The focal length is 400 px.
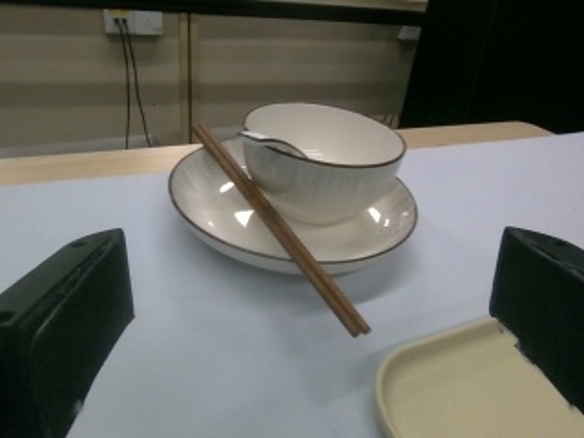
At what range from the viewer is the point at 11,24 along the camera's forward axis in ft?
3.37

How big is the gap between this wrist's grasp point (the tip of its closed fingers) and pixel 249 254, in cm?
11.6

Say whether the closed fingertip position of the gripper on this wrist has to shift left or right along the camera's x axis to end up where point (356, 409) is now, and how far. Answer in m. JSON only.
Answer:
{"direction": "right", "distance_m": 0.027}

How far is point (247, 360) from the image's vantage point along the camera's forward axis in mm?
202

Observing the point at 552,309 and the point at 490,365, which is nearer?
the point at 552,309

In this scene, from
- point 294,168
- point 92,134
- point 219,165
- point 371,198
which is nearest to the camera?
point 294,168

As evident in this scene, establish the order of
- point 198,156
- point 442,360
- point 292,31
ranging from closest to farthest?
point 442,360 → point 198,156 → point 292,31

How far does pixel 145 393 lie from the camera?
0.588 ft

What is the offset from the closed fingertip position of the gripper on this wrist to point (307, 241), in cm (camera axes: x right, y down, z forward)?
(0.7, 0.9, 16.7)

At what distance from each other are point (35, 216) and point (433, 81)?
139.1cm

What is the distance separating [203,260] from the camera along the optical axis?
26.0 cm

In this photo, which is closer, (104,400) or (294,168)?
(104,400)

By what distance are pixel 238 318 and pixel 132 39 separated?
4.056 feet

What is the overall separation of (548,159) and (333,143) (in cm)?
32.7

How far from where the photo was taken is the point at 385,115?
6.009 ft

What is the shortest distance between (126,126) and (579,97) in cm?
136.1

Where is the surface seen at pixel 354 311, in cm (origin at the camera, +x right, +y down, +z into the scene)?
(2.9, 4.3, 18.5)

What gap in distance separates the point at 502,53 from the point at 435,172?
1.15 metres

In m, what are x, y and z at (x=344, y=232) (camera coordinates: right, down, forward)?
(0.038, 0.010, 0.296)

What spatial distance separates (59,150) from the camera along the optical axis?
125.7cm

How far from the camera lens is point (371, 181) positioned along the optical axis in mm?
253

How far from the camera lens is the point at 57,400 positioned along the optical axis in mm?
62

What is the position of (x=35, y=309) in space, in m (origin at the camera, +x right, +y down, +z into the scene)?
(-0.040, 0.014, 0.059)

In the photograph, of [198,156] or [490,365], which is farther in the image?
[198,156]

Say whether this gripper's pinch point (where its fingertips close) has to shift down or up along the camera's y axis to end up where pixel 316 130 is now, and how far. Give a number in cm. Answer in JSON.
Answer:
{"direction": "up", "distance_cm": 8.0}

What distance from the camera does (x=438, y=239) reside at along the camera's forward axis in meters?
0.32

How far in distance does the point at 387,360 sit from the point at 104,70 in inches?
50.96
